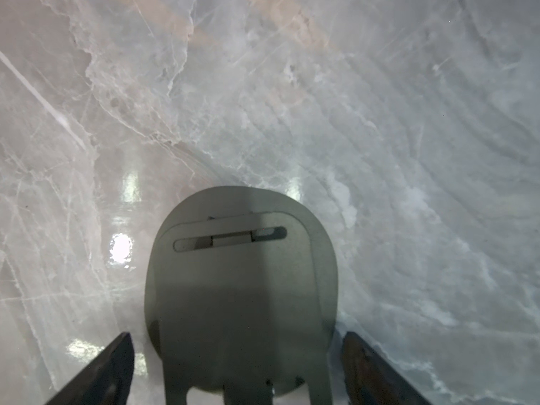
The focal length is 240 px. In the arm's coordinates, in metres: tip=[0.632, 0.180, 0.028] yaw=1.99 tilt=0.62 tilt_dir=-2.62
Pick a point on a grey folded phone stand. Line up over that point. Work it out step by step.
Grey folded phone stand: pixel (237, 277)
Going straight down, the gripper lands at: (239, 345)
Error right in the picture ≈ -0.001 m
Error up in the picture ≈ 0.025 m
Picture right, in the arm's axes = (cos(yaw), sin(yaw)) = (cos(1.99), sin(1.99)) = (-0.407, 0.913)
Picture up, in the arm's axes = (-sin(yaw), cos(yaw)) = (-0.913, -0.407)
Move = error right × picture right + error up × picture up = -0.001 × (-0.407, 0.913) + 0.025 × (-0.913, -0.407) = (-0.022, -0.011) m
Target = tip + move = (0.632, 0.180) + (-0.022, -0.011) = (0.610, 0.169) m
Distance to move = √((-0.022)² + (-0.011)²) = 0.025 m
Lined up before the move (within 0.02 m)? 0.025 ≥ 0.02, so no
